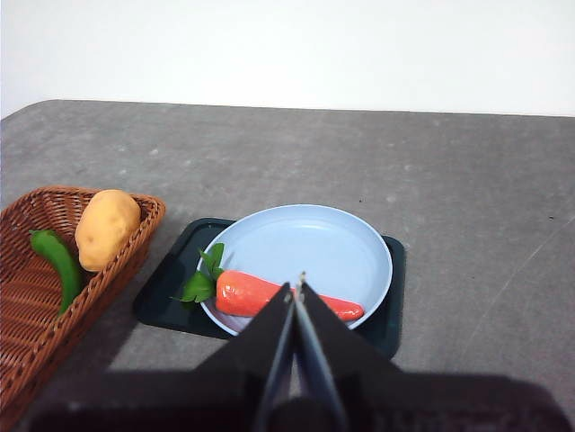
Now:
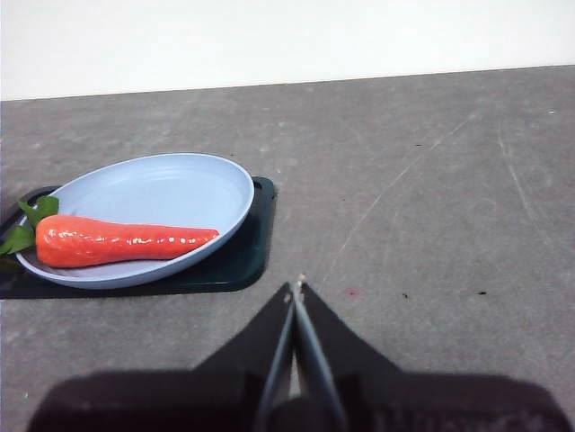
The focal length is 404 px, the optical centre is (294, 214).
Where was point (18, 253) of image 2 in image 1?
[202, 303]
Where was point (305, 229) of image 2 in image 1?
[435, 307]
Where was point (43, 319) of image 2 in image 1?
hidden
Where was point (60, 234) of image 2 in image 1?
[235, 291]
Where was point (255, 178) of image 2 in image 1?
[386, 239]
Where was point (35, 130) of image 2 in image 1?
[184, 143]
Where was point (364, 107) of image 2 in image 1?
[494, 156]
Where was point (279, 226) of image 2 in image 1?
[410, 298]
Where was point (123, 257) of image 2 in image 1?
hidden
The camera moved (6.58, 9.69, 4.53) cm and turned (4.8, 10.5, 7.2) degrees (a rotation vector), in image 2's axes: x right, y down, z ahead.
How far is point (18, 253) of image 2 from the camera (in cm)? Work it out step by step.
Match in image 1: (202, 303)
Lens distortion: small
Without the rotation = (202, 303) rotated by (-4.8, -10.5, -7.2) degrees = (132, 363)
Disparity in x = 132 - 18 = 114 px
Pixels from centre = 132 - 294 = -162 px
Depth = (focal length * move right - pixels from centre * move ahead) / disparity = (404 * 6.58 - (-162) * 4.53) / 114 = (2658.32 - (-733.86)) / 114 = 3392.18 / 114 = 29.8 cm
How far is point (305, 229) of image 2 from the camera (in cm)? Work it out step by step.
Match in image 1: (435, 307)
Lens distortion: small
Without the rotation = (435, 307) rotated by (-4.8, -10.5, -7.2) degrees = (370, 324)
Disparity in y = 324 - 229 = 95 px
Pixels from centre = 324 - 214 = 110 px
Depth = (focal length * move down - pixels from centre * move ahead) / disparity = (404 * 9.69 - 110 * 4.53) / 95 = (3914.76 - 498.3) / 95 = 3416.46 / 95 = 36.0 cm
